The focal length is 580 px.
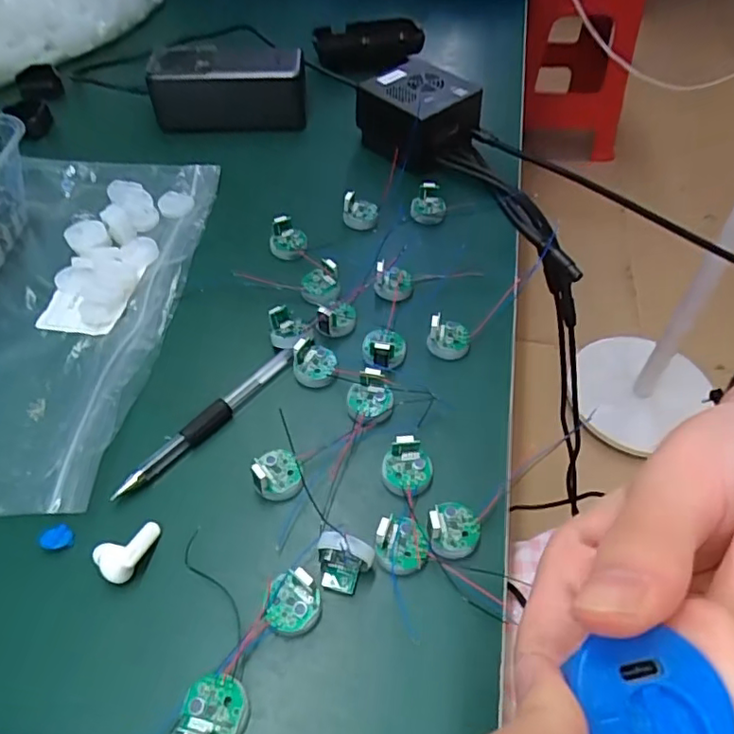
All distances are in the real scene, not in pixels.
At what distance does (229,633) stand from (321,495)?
0.075 metres

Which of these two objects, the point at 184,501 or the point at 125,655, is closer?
the point at 125,655

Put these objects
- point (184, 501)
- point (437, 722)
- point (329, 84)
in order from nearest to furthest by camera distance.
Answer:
point (437, 722)
point (184, 501)
point (329, 84)

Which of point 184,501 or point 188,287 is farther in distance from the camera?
point 188,287

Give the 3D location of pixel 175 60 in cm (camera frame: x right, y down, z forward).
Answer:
(-16.0, -25.7, 48.7)

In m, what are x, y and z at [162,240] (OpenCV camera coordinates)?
(-0.149, -0.092, 0.423)

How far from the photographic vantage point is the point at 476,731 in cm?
22.5

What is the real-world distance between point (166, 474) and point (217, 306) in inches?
4.74

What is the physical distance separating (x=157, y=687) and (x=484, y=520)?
0.522 ft

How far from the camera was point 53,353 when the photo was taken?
35.5cm

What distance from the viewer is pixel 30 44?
0.554 meters

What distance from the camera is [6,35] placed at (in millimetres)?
564

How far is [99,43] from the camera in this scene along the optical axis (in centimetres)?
59.3

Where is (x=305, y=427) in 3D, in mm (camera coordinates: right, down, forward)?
(-35, 34, 326)

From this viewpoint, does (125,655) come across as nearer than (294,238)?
Yes

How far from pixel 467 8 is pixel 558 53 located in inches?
59.62

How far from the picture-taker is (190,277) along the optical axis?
387mm

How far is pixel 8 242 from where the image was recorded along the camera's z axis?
409mm

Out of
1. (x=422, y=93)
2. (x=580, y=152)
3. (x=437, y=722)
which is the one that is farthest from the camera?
(x=580, y=152)

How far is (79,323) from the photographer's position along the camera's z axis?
0.364 meters

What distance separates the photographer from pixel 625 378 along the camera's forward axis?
4.212 feet

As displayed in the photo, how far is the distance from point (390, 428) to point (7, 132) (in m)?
0.344

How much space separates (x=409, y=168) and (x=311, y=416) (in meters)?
0.242
